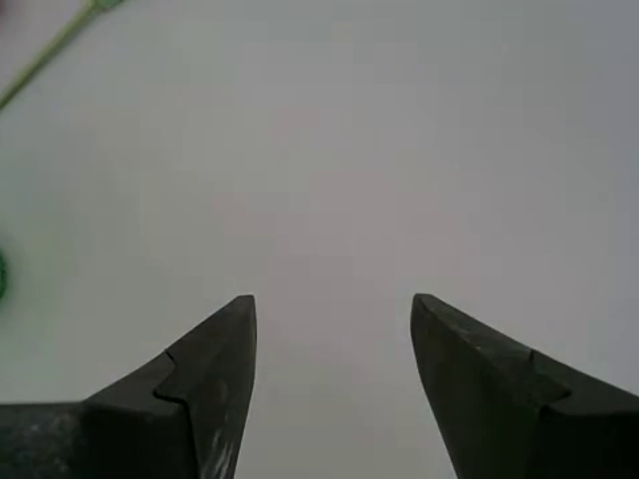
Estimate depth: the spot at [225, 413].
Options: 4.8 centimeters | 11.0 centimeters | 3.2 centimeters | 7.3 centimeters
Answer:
7.3 centimeters
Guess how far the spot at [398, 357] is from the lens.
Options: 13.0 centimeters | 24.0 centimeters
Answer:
24.0 centimeters
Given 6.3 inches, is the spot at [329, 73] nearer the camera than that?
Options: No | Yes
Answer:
No
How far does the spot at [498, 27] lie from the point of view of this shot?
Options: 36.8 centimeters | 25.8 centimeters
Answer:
25.8 centimeters
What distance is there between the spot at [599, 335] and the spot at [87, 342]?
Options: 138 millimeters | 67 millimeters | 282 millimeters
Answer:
282 millimeters
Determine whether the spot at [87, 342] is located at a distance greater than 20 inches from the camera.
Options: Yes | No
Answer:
No
